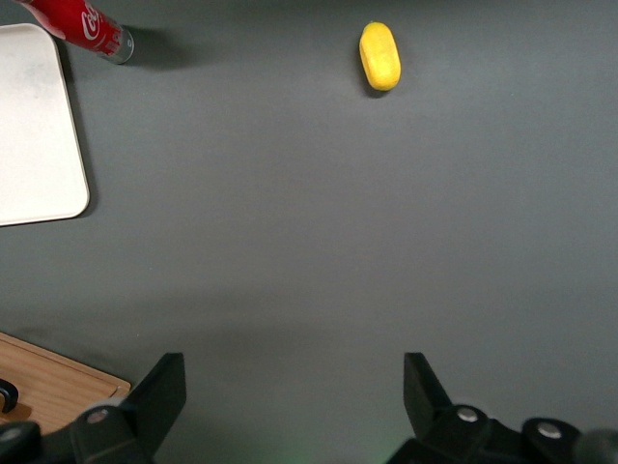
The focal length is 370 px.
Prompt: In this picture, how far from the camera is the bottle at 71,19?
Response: About 39.7 cm

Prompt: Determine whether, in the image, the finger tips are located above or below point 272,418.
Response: Above

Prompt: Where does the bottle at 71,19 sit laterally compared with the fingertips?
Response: 25.1 cm left

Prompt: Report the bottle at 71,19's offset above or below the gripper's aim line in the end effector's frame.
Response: 24.9 cm up

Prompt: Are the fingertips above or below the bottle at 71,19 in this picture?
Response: Below

